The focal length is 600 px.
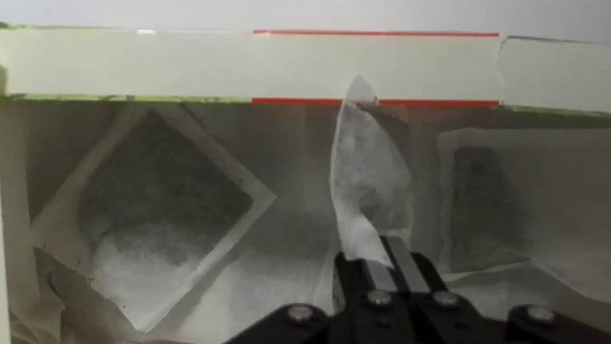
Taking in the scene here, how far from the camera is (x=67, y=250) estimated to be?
8.86 inches

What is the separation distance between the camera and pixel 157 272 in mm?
226

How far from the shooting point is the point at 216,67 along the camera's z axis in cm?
16.9

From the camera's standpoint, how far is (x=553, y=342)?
0.383 ft

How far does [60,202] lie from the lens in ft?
0.718

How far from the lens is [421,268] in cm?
15.1

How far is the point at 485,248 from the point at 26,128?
0.567 ft

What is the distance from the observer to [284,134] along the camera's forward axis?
21.9 centimetres

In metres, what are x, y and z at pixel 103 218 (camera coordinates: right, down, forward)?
(-0.077, 0.018, 0.223)

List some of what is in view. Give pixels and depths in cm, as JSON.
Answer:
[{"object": "tea bag", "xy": [373, 174], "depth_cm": 17.5}, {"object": "dark filling", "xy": [168, 194], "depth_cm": 22.0}]

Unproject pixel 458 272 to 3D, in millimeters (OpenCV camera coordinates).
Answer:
(62, 41, 245)

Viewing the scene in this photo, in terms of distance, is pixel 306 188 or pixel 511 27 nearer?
pixel 306 188

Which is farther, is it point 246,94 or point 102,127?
point 102,127

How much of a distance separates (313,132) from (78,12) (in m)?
0.144

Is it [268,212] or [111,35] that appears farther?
[268,212]

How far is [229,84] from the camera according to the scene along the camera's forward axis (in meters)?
0.169

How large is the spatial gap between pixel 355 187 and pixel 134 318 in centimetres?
11.2

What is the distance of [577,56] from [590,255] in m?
0.083
